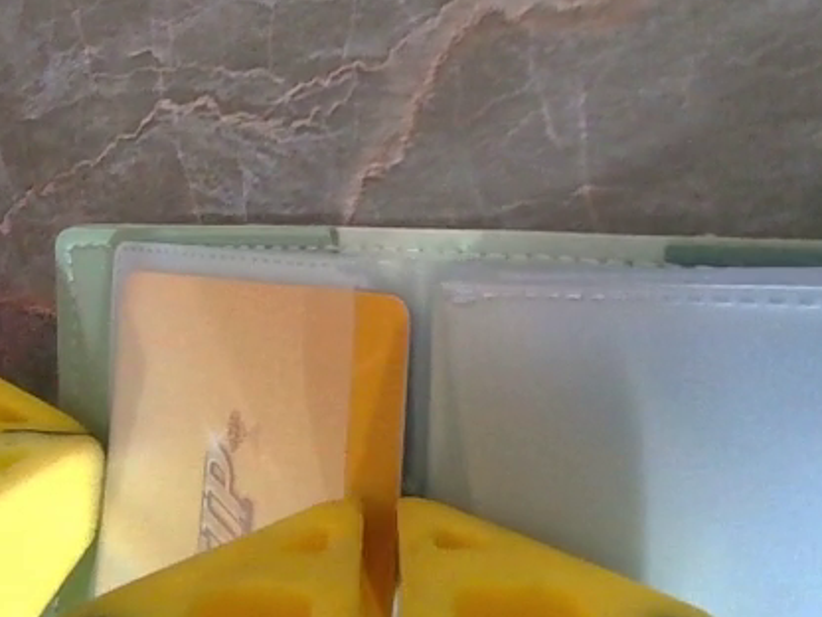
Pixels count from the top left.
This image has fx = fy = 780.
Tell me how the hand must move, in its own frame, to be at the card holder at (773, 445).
Right by 36 mm, then up by 25 mm, then back by 12 mm.
